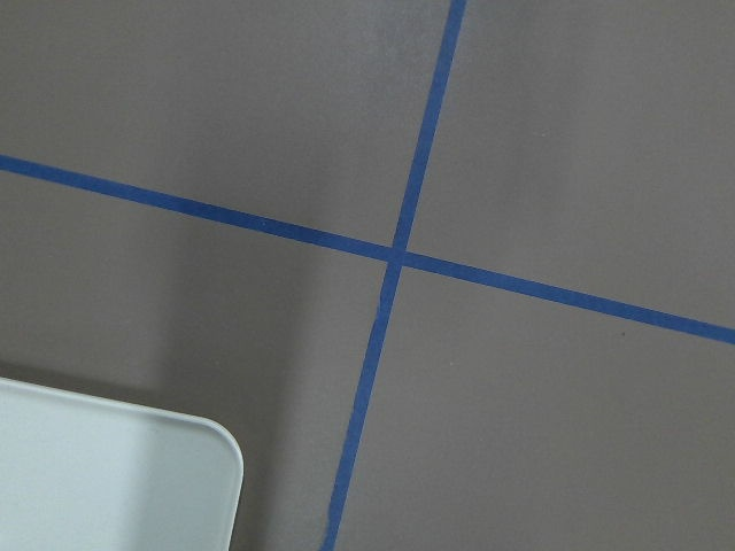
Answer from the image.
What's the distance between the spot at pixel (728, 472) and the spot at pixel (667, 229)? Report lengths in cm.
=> distance from the spot at pixel (728, 472) to the spot at pixel (667, 229) is roughly 17.6 cm
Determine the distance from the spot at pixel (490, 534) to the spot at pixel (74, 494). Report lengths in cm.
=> The 3D distance between the spot at pixel (490, 534) and the spot at pixel (74, 494) comes to 28.5 cm.
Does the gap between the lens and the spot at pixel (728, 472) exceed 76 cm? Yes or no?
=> no
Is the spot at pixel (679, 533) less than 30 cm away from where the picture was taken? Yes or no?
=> no
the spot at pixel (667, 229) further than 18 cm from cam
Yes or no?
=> yes
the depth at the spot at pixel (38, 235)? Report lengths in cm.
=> From the viewpoint of this photo, the spot at pixel (38, 235) is 35.8 cm away.
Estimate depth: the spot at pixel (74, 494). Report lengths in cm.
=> As far as I can tell, the spot at pixel (74, 494) is 35.7 cm from the camera.
